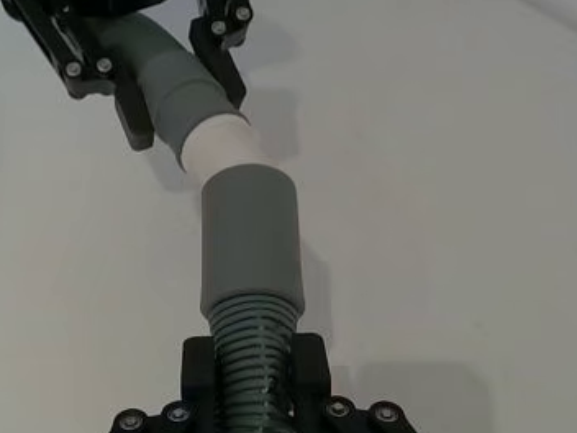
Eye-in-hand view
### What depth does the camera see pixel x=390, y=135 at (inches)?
Approximately 15.1 inches.

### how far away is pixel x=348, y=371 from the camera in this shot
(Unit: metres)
Somewhere near 0.274 metres.

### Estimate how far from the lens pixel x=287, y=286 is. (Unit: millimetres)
I'd estimate 175 millimetres.

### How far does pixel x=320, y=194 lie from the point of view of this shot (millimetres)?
It's about 354 millimetres away.

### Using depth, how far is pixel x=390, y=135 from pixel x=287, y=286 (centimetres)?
Best guess: 22.5 centimetres.

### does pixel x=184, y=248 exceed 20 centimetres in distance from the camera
Yep

